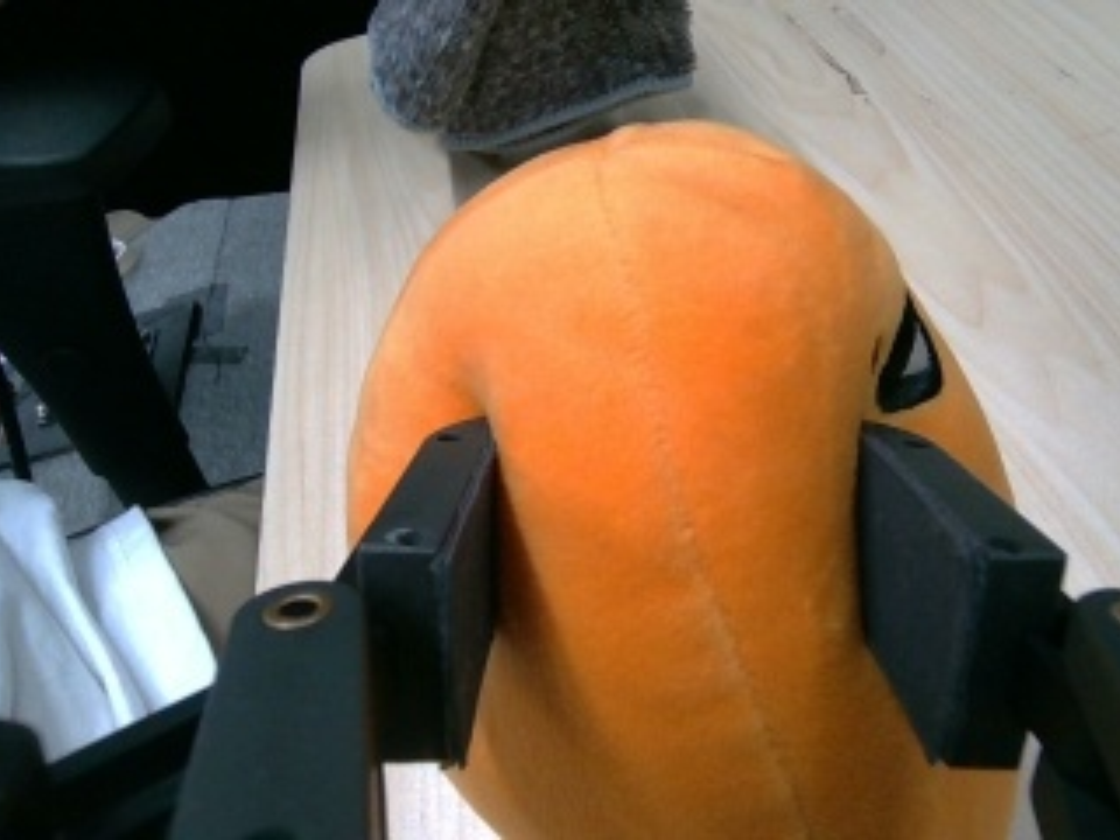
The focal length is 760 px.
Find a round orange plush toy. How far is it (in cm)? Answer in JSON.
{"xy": [680, 404], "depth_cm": 7.9}
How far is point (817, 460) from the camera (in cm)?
8.3
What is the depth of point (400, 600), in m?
0.069
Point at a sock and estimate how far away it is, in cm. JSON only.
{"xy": [533, 61], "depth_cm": 29.4}
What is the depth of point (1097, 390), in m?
0.223
